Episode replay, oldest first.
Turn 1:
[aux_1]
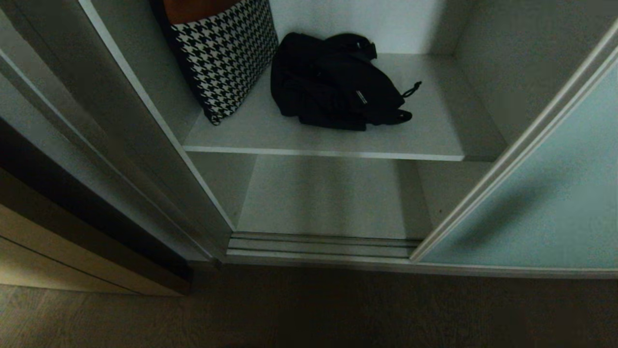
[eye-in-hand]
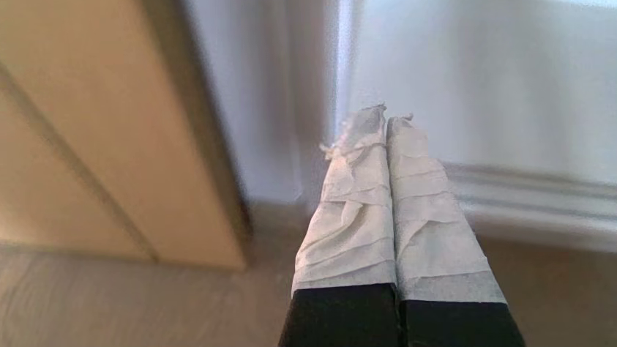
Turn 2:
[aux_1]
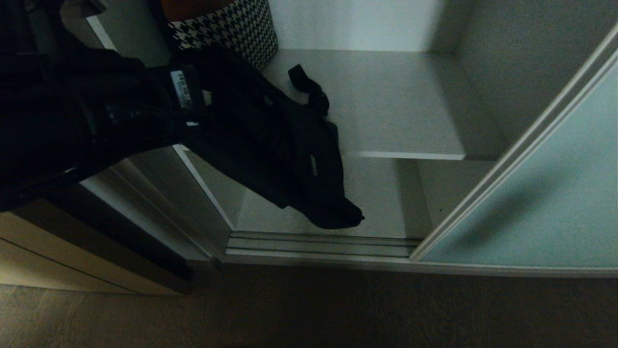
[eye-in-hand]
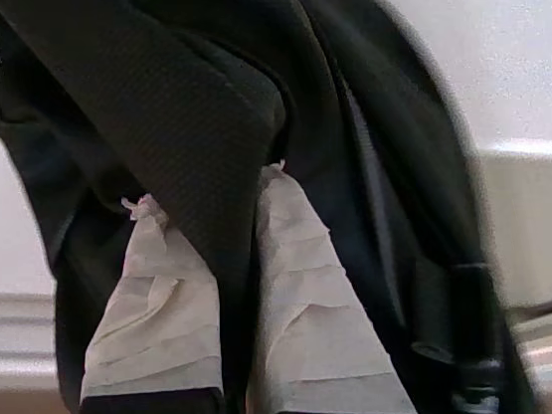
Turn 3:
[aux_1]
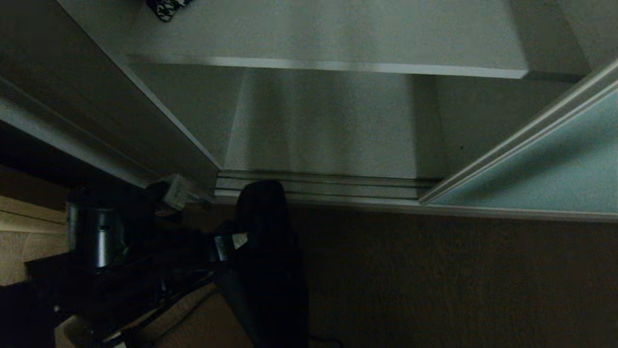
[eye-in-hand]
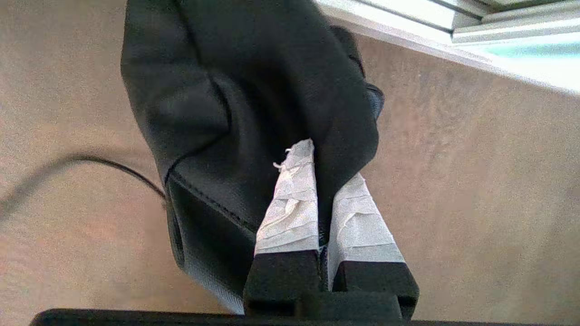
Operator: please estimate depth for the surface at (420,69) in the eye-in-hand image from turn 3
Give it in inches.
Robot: 28.1 inches or so.
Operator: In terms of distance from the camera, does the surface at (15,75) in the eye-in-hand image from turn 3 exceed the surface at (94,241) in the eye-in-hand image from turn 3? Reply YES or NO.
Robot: NO.
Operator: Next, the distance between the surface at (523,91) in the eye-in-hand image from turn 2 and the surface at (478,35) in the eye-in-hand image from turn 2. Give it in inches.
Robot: Straight line: 2.0 inches.
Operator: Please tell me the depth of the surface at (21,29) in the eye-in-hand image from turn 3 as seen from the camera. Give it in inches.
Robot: I'd say 15.1 inches.
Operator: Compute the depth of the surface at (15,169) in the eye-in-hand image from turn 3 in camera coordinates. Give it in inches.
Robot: 16.3 inches or so.
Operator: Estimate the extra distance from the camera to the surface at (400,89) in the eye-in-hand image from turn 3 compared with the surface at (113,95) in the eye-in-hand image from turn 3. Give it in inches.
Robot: Approximately 10.1 inches.
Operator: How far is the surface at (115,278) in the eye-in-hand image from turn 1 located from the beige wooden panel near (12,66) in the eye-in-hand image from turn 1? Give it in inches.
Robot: Approximately 20.3 inches.
